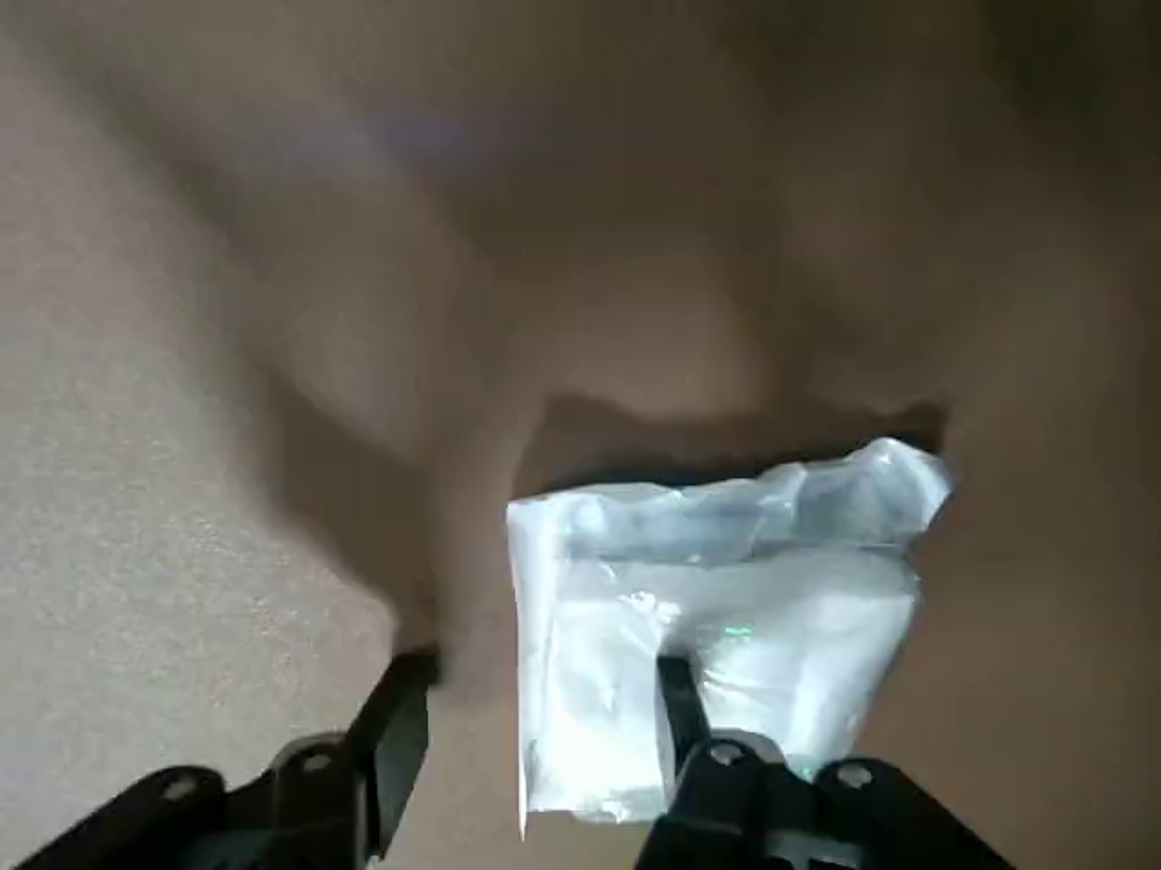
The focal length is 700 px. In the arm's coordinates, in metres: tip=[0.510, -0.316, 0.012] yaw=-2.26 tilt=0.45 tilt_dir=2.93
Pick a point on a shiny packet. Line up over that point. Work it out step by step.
Shiny packet: pixel (762, 637)
Where the gripper would land: (544, 683)
Error right in the picture ≈ 0.044 m
Error up in the picture ≈ 0.017 m
Picture right, in the arm's axes = (cos(yaw), sin(yaw)) = (cos(-2.26), sin(-2.26)) = (-0.636, -0.772)
Picture up, in the arm's axes = (-sin(yaw), cos(yaw)) = (0.772, -0.636)
Move = error right × picture right + error up × picture up = 0.044 × (-0.636, -0.772) + 0.017 × (0.772, -0.636) = (-0.015, -0.045) m
Target = tip + move = (0.510, -0.316) + (-0.015, -0.045) = (0.495, -0.361) m
Distance to move = √((-0.015)² + (-0.045)²) = 0.047 m
Lined up before the move (within 0.02 m)? 0.047 ≥ 0.02, so no
